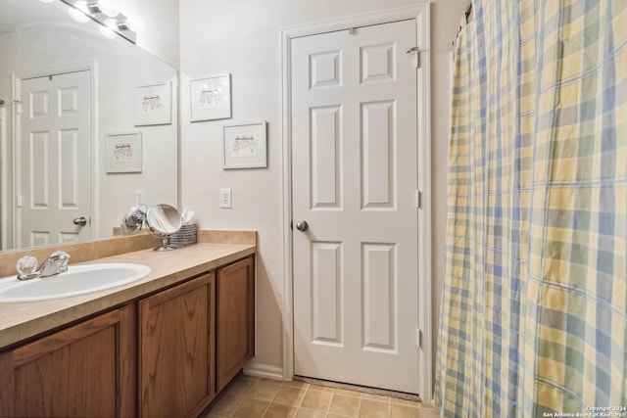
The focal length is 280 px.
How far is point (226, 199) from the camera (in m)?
1.873
